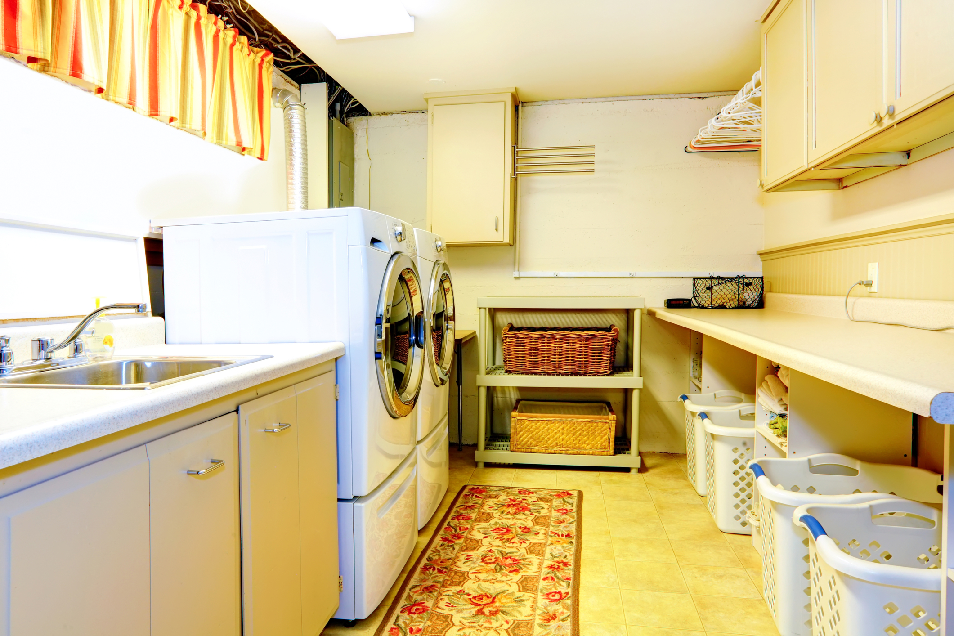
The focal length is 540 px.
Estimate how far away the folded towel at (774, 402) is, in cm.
205.5
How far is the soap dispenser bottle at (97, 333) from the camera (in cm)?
149.5
